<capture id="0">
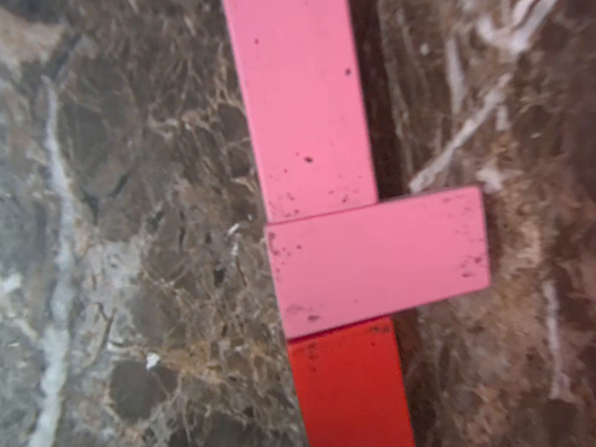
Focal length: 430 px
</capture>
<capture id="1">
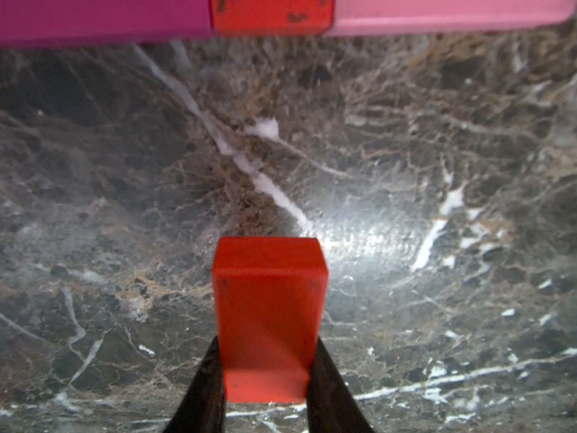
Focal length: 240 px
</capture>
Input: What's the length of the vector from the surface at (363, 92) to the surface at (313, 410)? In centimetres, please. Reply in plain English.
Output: distance from the surface at (363, 92) to the surface at (313, 410) is roughly 9.8 centimetres
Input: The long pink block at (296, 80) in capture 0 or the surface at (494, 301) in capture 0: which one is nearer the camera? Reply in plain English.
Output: Out of the long pink block at (296, 80) in capture 0 and the surface at (494, 301) in capture 0, closest to the camera is the long pink block at (296, 80) in capture 0.
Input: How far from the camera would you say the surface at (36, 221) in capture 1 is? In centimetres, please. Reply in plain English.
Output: In camera coordinates, the surface at (36, 221) in capture 1 has a depth of 8.8 centimetres.
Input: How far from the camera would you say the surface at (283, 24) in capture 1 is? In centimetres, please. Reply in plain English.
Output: Looking through the camera, the surface at (283, 24) in capture 1 is about 6.0 centimetres away.
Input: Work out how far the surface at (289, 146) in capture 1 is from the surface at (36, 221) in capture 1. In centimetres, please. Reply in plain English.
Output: The distance separating the surface at (289, 146) in capture 1 and the surface at (36, 221) in capture 1 is roughly 10.4 centimetres.
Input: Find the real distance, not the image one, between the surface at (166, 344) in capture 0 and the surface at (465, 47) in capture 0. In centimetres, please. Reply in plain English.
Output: A straight line from the surface at (166, 344) in capture 0 to the surface at (465, 47) in capture 0 would be 11.9 centimetres long.
